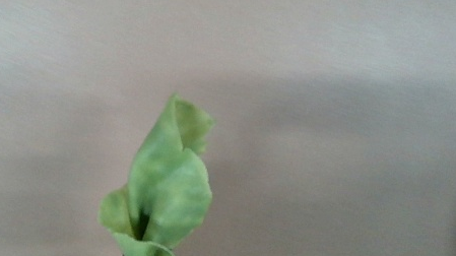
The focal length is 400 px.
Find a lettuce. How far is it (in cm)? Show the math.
Pixel: (164, 190)
Opposite edges: (129, 171), (202, 219)
Size in the image = sqrt((202 - 129)^2 + (219 - 171)^2) = 87 px
Physical size: about 3.1 cm
Distance = focal length * physical size / size in the image = 400 * 3.1 / 87 = 14.3 cm
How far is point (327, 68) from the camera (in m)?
0.236
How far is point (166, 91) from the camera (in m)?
0.235
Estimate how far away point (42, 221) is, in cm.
24.5
